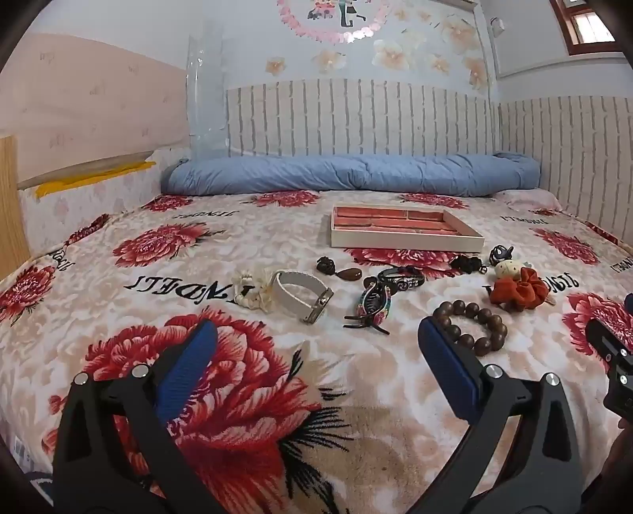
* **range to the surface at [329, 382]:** 18.9 centimeters.
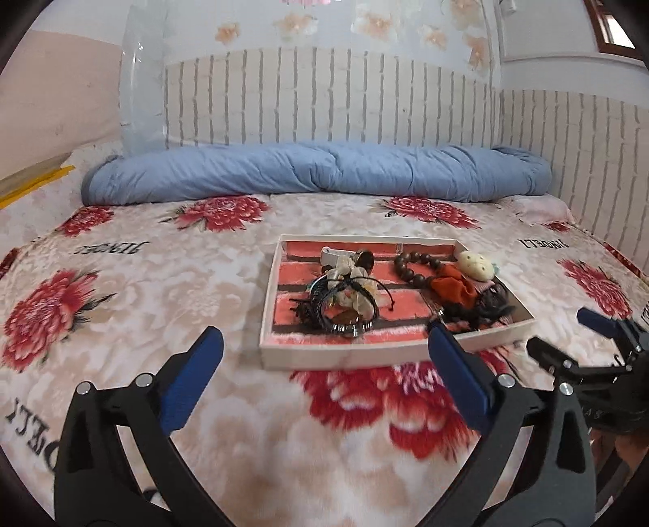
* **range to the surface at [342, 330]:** 25.7 centimeters.
